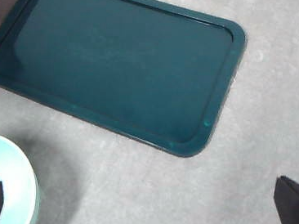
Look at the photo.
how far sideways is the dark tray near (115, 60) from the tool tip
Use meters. 0.026 meters left, approximately.
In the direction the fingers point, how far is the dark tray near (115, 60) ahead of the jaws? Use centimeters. 29.3 centimeters along the approach axis.
